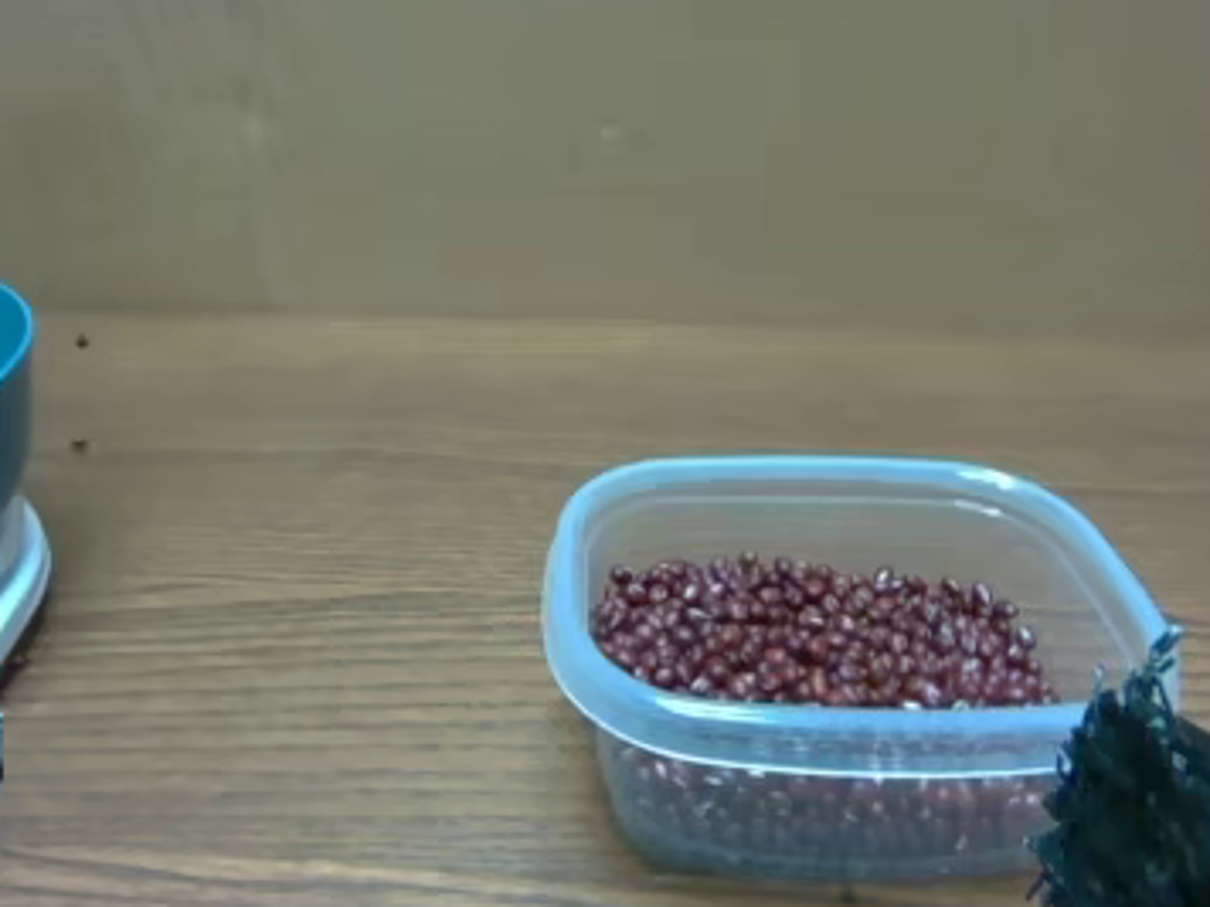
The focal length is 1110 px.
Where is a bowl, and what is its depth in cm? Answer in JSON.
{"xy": [763, 789], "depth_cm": 26.1}
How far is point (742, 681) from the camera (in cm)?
29.9
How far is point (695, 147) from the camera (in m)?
0.589
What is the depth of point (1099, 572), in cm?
30.5
